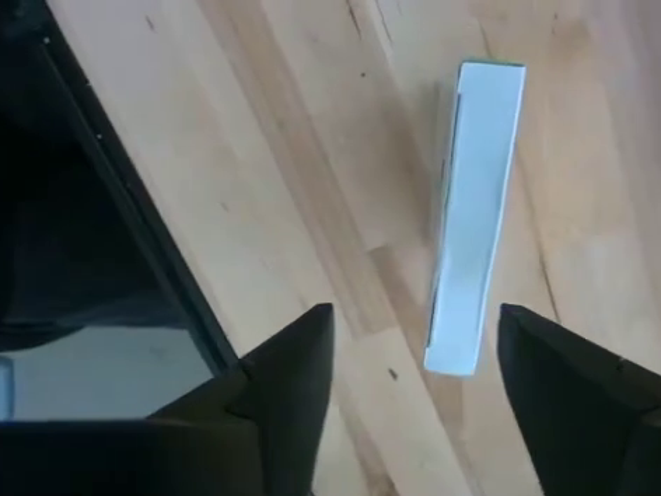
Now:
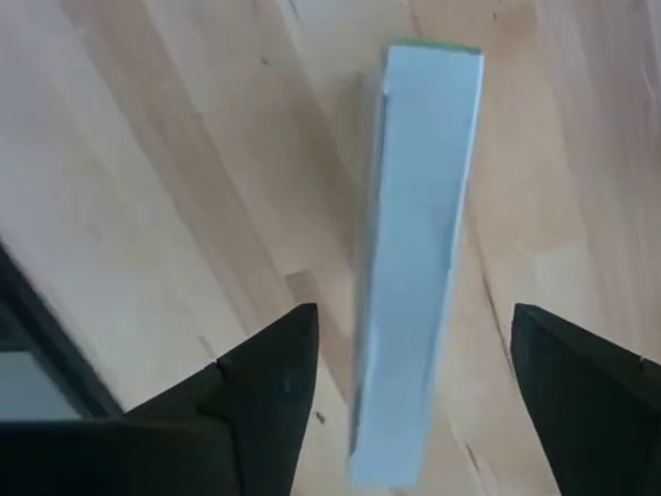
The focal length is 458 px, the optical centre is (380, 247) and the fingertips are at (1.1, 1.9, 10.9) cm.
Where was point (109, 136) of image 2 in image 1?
[243, 133]
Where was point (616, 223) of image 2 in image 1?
out of view
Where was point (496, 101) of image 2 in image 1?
[554, 104]
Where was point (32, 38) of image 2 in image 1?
[192, 58]
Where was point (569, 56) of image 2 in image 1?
[620, 64]
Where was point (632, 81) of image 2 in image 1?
out of view
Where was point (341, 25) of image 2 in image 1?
[424, 45]
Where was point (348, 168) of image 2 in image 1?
[425, 162]
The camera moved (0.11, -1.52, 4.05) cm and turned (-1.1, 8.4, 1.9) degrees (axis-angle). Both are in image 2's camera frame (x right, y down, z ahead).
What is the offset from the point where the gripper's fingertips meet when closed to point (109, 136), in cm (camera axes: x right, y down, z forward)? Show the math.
Match in image 1: (243, 133)
Lens distortion: small
With the camera's turn undone = (243, 133) rotated by (1.1, -8.4, -1.9) degrees = (161, 123)
Shift in x = 161 - 109 = 52 px
Pixels from centre = 161 - 380 = -219 px
Depth = (focal length * move right - pixels from centre * move ahead) / shift = (458 * 0.11 - (-219) * 4.05) / 52 = (50.38 - (-886.95)) / 52 = 937.33 / 52 = 18.0 cm
Right of the camera ≈ -10.8 cm
Down from the camera ≈ -4.4 cm
From the fingertips = (right, down, depth) - fingertips = (-10.8, -4.4, 18.0) - (1.1, 1.9, 10.9) = (-11.9, -6.3, 7.1) cm
Is that point where the fingertips would close? no
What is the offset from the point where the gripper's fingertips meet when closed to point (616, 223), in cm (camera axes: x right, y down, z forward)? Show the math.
Match in image 1: out of view, so can't triangulate
Estimated depth ≈ 20.7 cm
Right of the camera = (x - centre x) * depth / focal length = (616 - 380) * 20.7 / 458 = 10.7 cm
Down from the camera = (y - centre y) * depth / focal length = (223 - 247) * 20.7 / 458 = -1.1 cm
From the fingertips = (right, down, depth) - fingertips = (10.7, -1.1, 20.7) - (1.1, 1.9, 10.9) = (9.6, -3.0, 9.8) cm
Is that point where the fingertips would close? no
